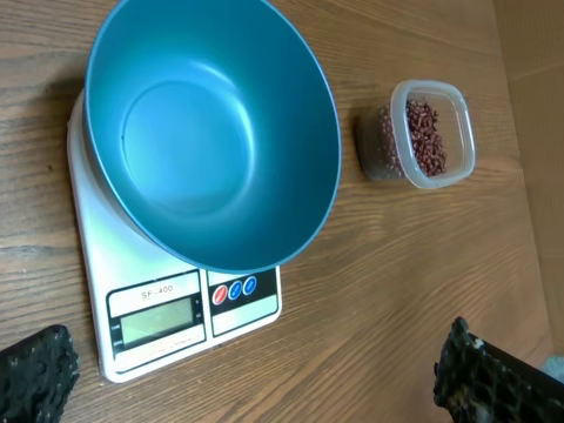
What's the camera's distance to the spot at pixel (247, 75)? Estimated at 27.2 cm.
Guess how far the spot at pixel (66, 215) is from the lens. Somewhere near 24.0 cm.
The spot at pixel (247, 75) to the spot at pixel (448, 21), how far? 54.3 cm
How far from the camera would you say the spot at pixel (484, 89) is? 73.7 cm, roughly.
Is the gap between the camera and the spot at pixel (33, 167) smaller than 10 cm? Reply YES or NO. NO
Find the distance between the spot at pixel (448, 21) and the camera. Depth: 65.9 cm.
